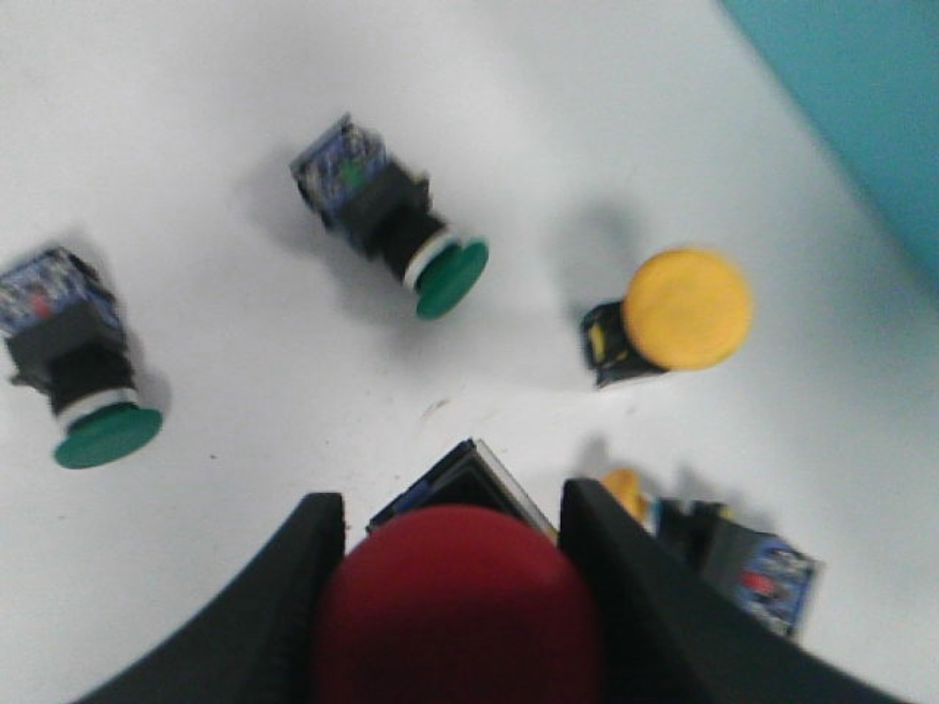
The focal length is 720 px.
Question: In the real world, how wide is the yellow-capped button seen at <690, 299>?
Answer: 3.9cm

